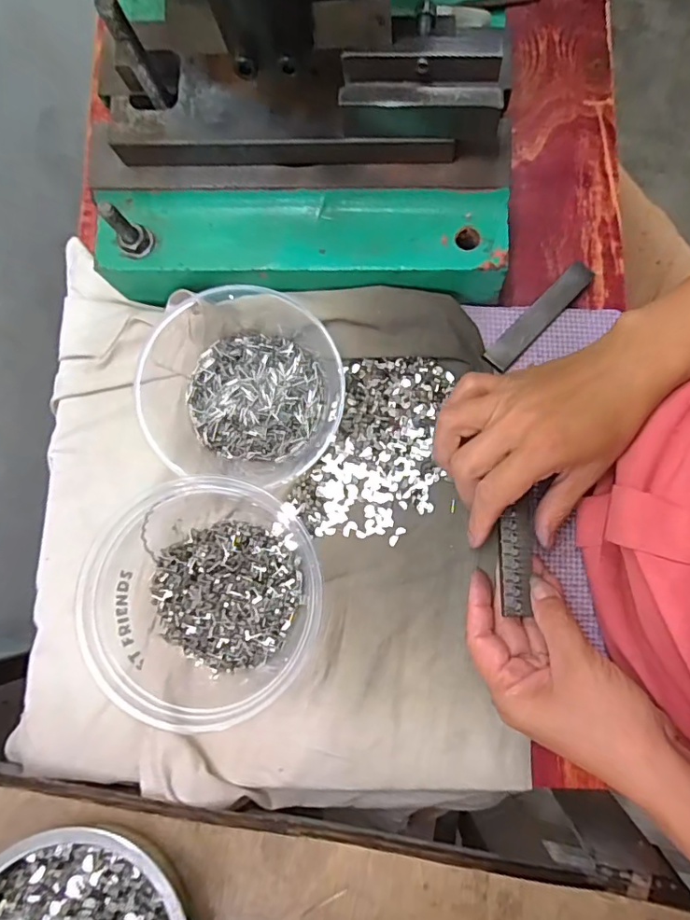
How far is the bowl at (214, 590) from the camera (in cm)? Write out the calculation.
Edges: (195, 477), (195, 734)
Actual size ≈ 15.9 cm
Apparent size = 734 - 477 = 257 px
Focal length ≈ 520 px
Distance = focal length * actual size / apparent size = 520 * 15.9 / 257 = 32.2 cm
